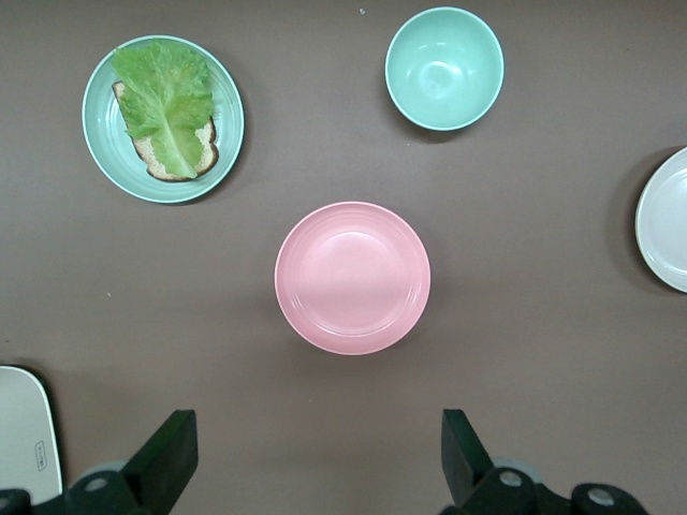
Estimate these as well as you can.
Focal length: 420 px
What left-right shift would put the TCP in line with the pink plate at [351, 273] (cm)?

1.6 cm to the right

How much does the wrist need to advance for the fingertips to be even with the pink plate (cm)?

39.0 cm

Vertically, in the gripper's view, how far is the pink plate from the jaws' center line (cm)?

1.4 cm up

